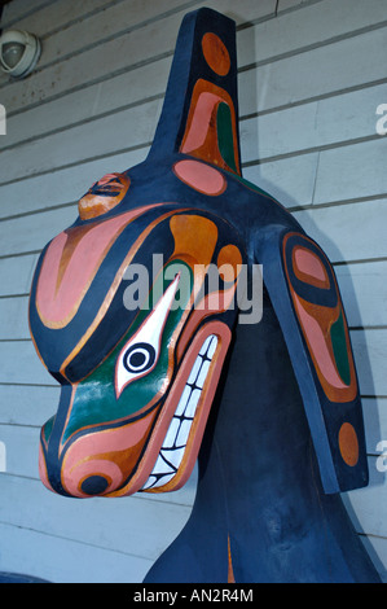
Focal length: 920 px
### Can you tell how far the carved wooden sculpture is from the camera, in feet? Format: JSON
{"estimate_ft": 7.6}

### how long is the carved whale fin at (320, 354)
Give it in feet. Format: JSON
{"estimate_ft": 2.2}

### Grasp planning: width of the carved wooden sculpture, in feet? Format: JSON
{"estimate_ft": 2.4}

